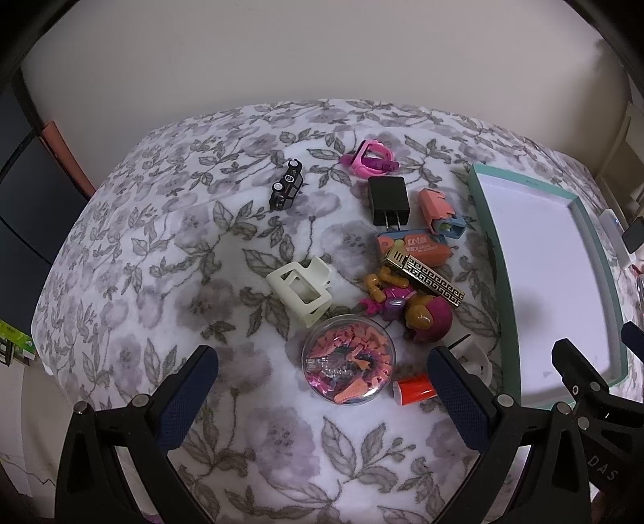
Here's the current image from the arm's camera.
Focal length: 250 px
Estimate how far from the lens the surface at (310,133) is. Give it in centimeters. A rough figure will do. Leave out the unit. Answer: 37
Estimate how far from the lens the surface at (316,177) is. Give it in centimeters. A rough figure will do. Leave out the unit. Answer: 31
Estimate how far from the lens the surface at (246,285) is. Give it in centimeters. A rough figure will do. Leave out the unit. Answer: 24
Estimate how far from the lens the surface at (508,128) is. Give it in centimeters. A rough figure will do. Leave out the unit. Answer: 35
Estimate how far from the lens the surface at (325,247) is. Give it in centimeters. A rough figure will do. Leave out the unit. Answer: 26
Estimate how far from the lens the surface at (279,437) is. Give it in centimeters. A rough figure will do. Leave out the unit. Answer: 17
